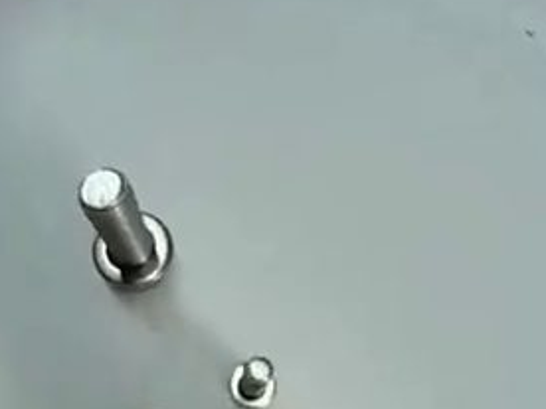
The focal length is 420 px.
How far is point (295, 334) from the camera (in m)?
0.185
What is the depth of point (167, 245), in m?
0.186
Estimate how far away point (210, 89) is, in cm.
24.3
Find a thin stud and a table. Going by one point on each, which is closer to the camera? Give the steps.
Thin stud: pixel (254, 378), depth ≈ 17.5 cm
Table: pixel (434, 117), depth ≈ 24.3 cm
Compare the depths: 17.5 < 24.3
Closer: thin stud
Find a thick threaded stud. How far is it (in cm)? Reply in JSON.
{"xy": [115, 224], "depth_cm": 14.5}
